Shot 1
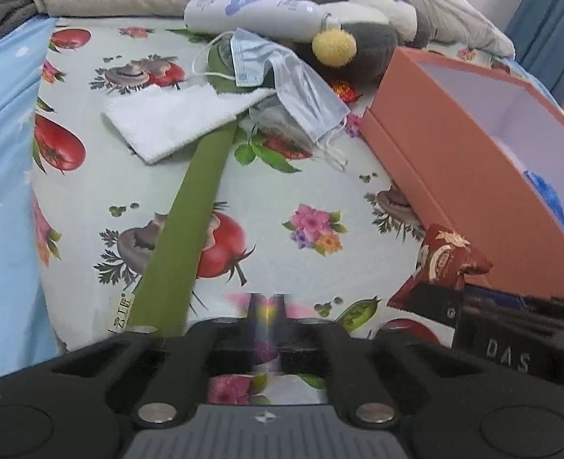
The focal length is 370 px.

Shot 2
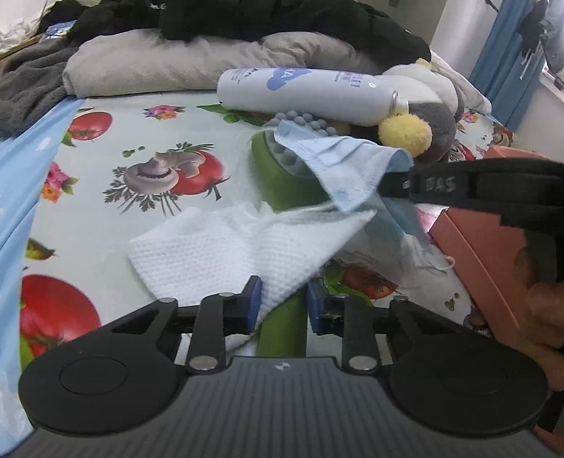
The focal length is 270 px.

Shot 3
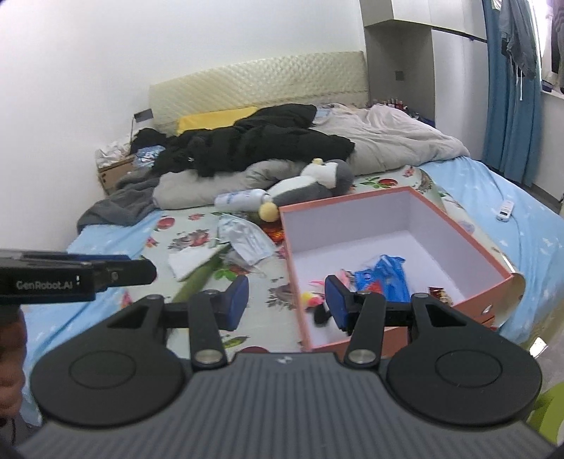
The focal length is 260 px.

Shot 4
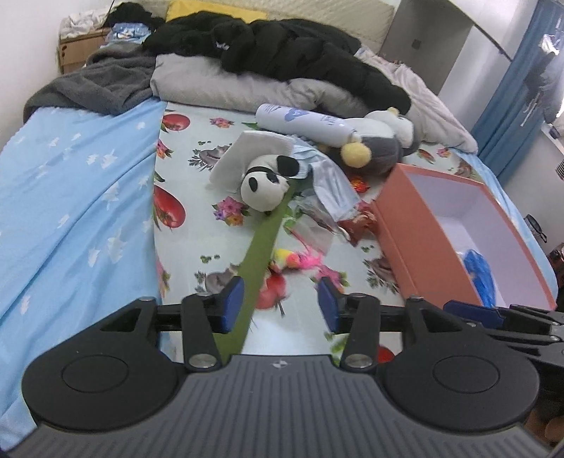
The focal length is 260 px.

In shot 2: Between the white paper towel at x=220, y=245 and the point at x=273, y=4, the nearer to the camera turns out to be the white paper towel at x=220, y=245.
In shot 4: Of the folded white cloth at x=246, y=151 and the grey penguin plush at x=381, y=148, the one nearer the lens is the folded white cloth.
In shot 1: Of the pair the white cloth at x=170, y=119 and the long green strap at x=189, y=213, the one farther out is the white cloth.
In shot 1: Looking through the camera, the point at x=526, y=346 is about ninety-one millimetres away.
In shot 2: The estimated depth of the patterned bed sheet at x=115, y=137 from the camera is two hundred seventy millimetres.
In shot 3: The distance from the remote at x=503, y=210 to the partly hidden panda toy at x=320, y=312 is six hundred thirty-nine millimetres.
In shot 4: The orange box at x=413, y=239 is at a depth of three hundred seventy-one millimetres.
